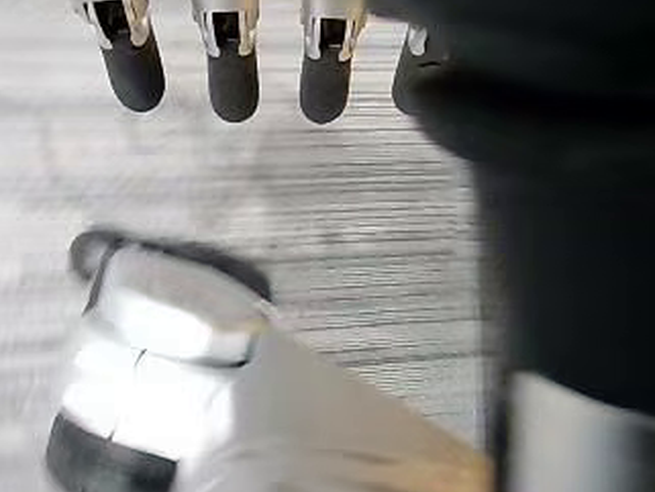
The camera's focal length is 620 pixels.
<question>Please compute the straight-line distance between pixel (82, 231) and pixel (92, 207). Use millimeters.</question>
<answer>Approx. 25 mm.</answer>
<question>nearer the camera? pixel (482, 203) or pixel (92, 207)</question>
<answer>Pixel (482, 203).</answer>
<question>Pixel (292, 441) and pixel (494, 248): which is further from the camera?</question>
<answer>Pixel (292, 441).</answer>
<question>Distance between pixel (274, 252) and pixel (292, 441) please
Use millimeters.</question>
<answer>Approx. 453 mm.</answer>
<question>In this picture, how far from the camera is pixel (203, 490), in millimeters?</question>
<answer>Approx. 153 mm.</answer>
